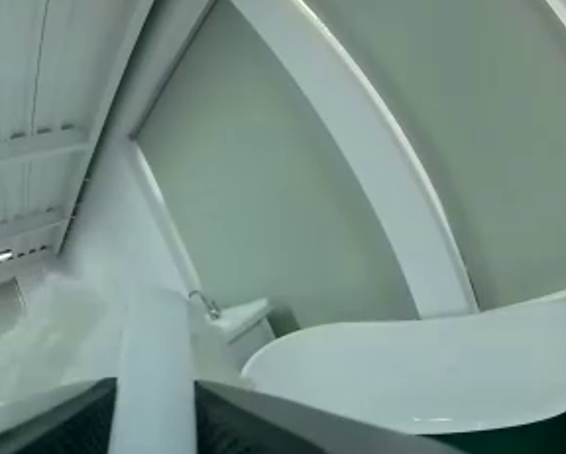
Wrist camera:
Looking at this photo, what's the depth of pixel <205, 250>? Roughly is fine. Don't use digits. -> Two hundred twenty-six centimetres.
i need the depth for pixel <376, 325>
Roughly is fine. Don't use digits. -> One hundred forty centimetres.
Measure the straight-line distance from pixel <376, 325> to pixel <348, 337>. Roughly is fine. Don't use digits. -> Fourteen centimetres.
Which is at less depth: pixel <246, 93> or pixel <258, 280>? -> Pixel <246, 93>.
Pixel <372, 75> or pixel <344, 301>, which one's closer? -> Pixel <372, 75>.
How far away does pixel <348, 337> sit from the point where this was shot? Roughly is fine. Don't use digits. -> One hundred forty-four centimetres.
What's the 3D distance pixel <344, 301> to pixel <258, 280>? Roughly is fine. Don't use digits. -> Sixty centimetres.
